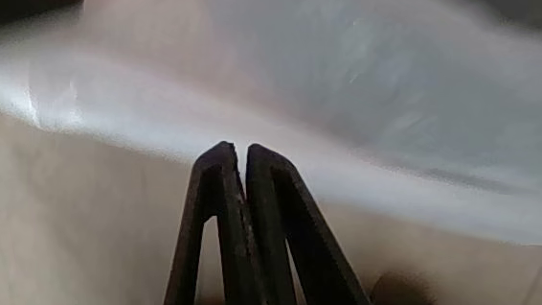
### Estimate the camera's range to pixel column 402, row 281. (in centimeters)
56 centimeters from the camera.

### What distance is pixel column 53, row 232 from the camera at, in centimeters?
The depth is 72 centimeters.

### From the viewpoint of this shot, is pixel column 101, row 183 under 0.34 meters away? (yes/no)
No.

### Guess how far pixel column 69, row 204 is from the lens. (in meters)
It's roughly 0.68 meters from the lens.

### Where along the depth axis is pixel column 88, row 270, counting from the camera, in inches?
The camera is 29 inches from pixel column 88, row 270.

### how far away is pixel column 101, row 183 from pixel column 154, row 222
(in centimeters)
Around 7 centimeters.

